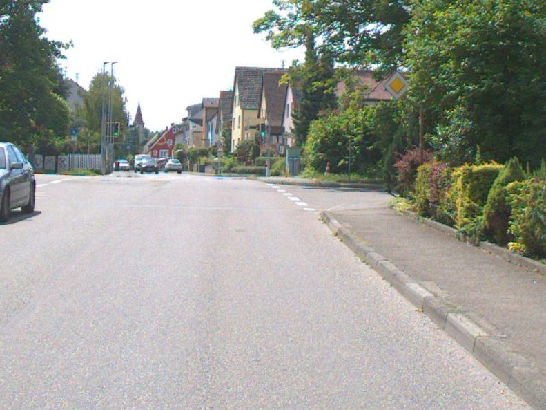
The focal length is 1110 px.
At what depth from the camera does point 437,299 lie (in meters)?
9.92

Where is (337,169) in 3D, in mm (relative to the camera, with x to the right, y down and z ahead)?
(3031, -1564, 52189)

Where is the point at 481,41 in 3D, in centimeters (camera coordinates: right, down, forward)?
(315, -235, 1681)

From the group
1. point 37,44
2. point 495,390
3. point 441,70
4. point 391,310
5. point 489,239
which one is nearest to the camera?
point 495,390

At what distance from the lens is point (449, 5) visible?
19.0 m

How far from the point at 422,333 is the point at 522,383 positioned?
6.47 feet

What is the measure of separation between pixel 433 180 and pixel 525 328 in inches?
399

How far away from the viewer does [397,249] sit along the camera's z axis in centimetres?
1430

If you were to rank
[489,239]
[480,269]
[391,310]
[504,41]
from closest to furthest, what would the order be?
1. [391,310]
2. [480,269]
3. [489,239]
4. [504,41]

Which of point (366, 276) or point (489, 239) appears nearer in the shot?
point (366, 276)

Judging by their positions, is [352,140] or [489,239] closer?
[489,239]

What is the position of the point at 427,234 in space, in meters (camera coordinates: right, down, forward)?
(2.24, 0.40, 16.32)

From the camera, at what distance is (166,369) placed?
7.50 meters

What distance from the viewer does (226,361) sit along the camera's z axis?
7.65 metres

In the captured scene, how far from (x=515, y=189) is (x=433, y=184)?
215 inches

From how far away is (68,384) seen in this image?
6870 mm

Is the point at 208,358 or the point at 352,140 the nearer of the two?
the point at 208,358

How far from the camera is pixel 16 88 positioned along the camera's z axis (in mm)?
65684

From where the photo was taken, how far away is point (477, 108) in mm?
17135

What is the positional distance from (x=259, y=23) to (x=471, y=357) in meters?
36.5

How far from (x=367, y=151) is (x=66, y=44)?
75.6ft

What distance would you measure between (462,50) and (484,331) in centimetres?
964

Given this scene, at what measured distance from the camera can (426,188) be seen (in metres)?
19.1
